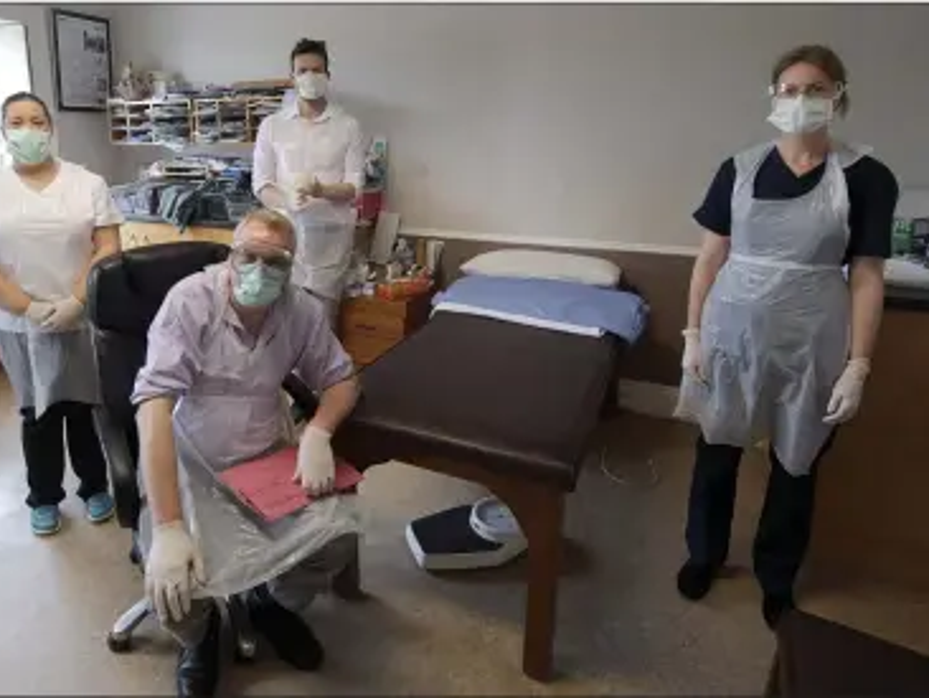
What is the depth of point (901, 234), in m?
2.322
